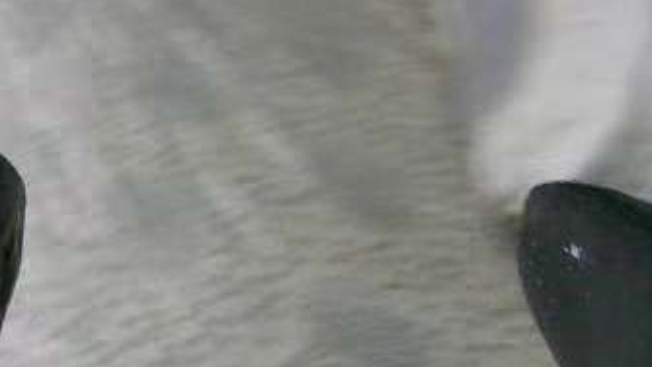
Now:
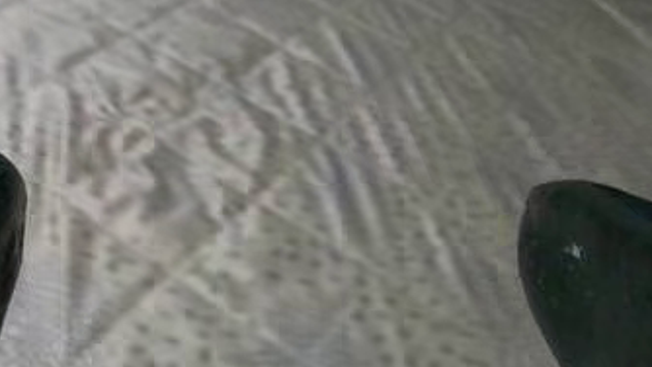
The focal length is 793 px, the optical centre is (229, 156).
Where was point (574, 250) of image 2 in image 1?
on the gripper
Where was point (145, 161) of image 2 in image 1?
out of view
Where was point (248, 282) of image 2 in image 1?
out of view
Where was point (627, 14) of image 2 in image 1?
out of view
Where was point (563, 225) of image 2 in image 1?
on the gripper
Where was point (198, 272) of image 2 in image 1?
out of view
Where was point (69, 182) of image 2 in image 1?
out of view
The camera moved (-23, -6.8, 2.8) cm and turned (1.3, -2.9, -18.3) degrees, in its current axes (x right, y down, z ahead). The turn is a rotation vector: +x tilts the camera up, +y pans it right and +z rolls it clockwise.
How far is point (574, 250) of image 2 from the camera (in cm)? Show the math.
In image 1: it moves with the camera, so can't triangulate
Depth by eye ≈ 8.9 cm
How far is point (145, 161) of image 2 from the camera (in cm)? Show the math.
In image 1: out of view, so can't triangulate
Depth by eye ≈ 56.1 cm
